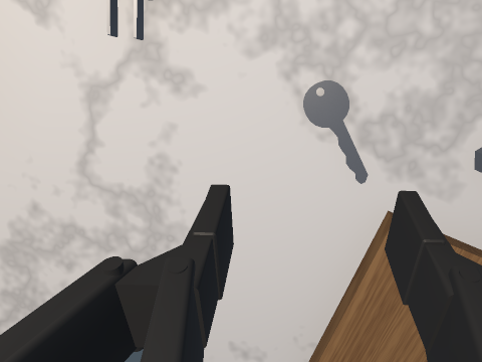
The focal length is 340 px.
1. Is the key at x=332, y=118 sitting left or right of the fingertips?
right
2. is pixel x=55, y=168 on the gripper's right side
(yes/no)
no
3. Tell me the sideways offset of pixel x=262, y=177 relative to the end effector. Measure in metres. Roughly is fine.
0.02 m left
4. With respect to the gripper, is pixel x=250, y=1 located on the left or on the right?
left
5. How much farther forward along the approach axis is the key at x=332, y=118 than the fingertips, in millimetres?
65 mm
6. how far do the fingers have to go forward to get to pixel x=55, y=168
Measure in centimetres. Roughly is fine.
7 cm
